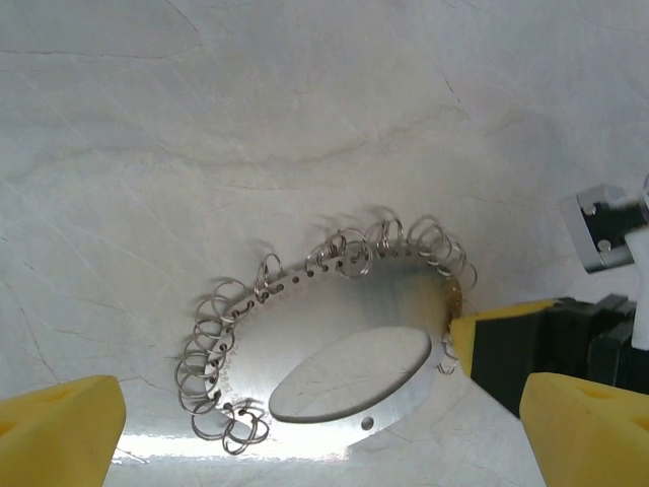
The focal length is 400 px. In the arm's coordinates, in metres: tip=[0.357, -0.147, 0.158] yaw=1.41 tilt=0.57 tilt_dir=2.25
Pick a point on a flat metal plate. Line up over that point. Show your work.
Flat metal plate: pixel (334, 304)
Where the gripper would land: (220, 300)
Gap right in the image ≈ 0.068 m
Gap up in the image ≈ -0.007 m
Image right, in the arm's axes = (cos(yaw), sin(yaw)) = (cos(1.41), sin(1.41)) = (0.160, 0.987)
Image up, in the arm's axes = (-sin(yaw), cos(yaw)) = (-0.987, 0.160)
Move = gap right × image right + gap up × image up = 0.068 × (0.160, 0.987) + (-0.007) × (-0.987, 0.160) = (0.018, 0.066) m
Goal = tip + move = (0.357, -0.147) + (0.018, 0.066) = (0.375, -0.081) m
Length of the move = √(0.018² + 0.066²) = 0.068 m
Lined up to begin with (within 0.02 m)? 0.068 ≥ 0.02, so no
